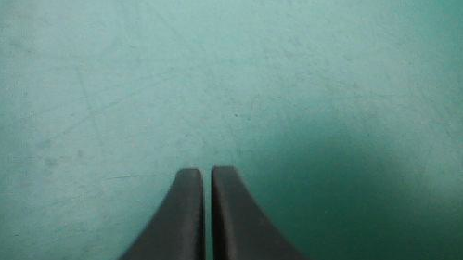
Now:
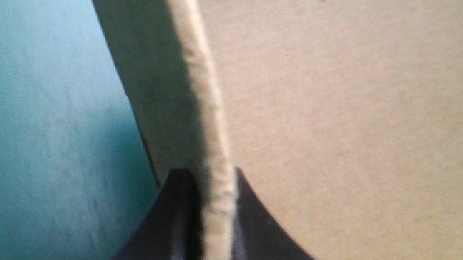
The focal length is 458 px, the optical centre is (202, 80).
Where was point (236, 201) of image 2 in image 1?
moved
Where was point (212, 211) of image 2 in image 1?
moved
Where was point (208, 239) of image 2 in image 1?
moved
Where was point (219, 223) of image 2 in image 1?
moved
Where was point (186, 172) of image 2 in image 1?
on the gripper
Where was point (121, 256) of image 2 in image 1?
on the gripper
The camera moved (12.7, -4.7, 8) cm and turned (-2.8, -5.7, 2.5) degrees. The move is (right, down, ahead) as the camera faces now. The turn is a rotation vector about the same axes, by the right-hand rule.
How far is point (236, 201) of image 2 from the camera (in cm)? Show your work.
Same point in image 1: it moved, so can't triangulate
Depth by eye ≈ 9.5 cm
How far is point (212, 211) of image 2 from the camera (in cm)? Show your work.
Same point in image 1: it moved, so can't triangulate
Depth by eye ≈ 9.0 cm
